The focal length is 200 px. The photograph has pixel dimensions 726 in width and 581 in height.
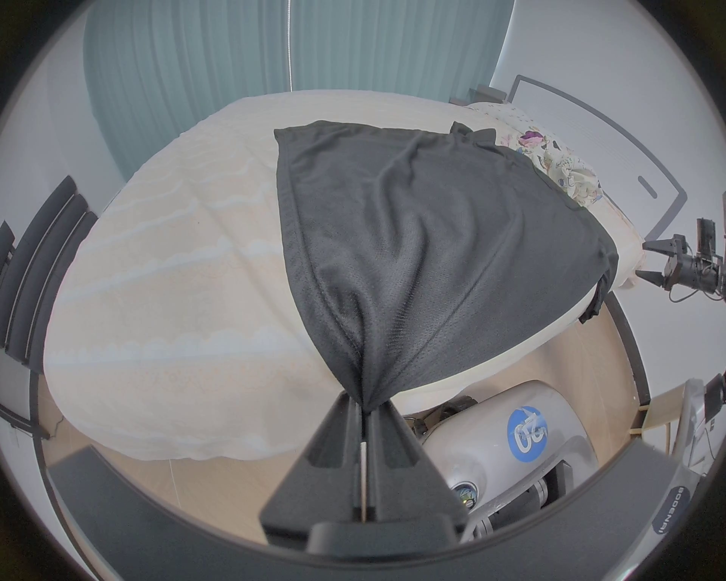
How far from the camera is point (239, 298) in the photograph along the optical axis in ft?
0.373

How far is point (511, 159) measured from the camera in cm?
33.1

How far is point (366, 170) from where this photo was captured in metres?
0.209

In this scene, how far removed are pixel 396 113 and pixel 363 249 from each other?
0.577 meters

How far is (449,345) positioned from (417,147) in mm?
304

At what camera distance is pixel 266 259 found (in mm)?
133

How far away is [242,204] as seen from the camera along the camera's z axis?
0.539 ft

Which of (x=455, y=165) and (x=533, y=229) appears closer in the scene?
(x=533, y=229)

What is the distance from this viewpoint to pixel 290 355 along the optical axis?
103 millimetres

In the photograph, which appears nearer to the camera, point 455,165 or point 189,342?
point 189,342

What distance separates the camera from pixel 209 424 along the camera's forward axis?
0.091 m

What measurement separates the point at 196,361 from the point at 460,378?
17.1 centimetres

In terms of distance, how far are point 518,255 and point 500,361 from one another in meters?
0.110

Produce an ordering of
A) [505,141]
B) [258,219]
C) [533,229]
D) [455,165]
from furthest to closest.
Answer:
[505,141] → [455,165] → [533,229] → [258,219]

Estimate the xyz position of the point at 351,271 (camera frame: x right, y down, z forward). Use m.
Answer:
(-0.007, -0.013, 0.131)

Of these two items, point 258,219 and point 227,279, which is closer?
point 227,279

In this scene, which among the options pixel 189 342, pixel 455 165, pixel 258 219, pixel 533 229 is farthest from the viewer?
pixel 455 165

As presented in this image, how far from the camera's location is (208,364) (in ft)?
0.313

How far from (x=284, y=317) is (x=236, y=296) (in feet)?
0.121

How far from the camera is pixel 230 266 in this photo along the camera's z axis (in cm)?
12.6

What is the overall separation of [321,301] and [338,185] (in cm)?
13.5

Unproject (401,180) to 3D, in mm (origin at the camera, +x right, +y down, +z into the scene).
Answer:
(45, -124, 202)

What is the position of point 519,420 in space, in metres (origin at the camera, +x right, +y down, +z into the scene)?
(0.255, 0.209, 0.225)
